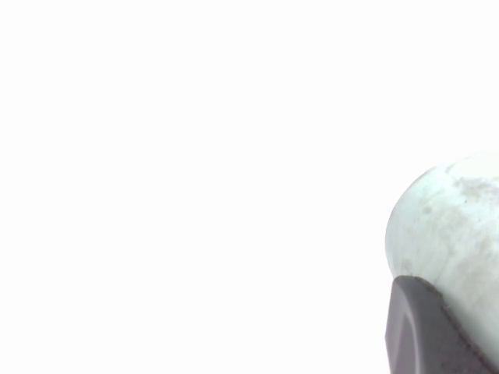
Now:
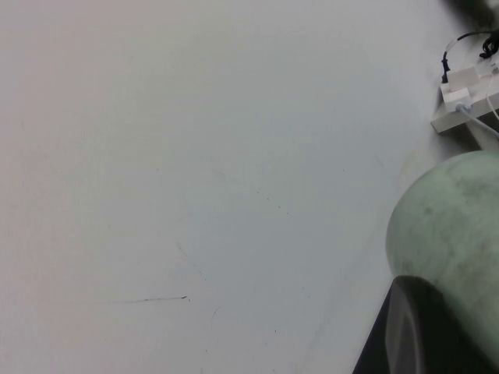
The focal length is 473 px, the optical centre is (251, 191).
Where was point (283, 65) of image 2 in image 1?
out of view
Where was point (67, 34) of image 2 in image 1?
out of view
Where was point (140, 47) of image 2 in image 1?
out of view
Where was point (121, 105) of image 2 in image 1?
out of view
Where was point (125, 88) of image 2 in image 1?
out of view
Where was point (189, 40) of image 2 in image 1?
out of view
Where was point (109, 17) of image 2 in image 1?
out of view
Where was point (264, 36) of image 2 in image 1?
out of view
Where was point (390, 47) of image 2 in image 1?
out of view
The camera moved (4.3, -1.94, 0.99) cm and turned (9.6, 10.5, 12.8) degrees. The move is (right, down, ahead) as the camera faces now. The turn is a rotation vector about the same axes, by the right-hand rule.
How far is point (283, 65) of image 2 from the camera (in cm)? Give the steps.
Match in image 1: out of view, so can't triangulate
Depth by eye: about 61.3 cm
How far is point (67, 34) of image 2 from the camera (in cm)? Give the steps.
Match in image 1: out of view, so can't triangulate
Depth by eye: about 47.8 cm
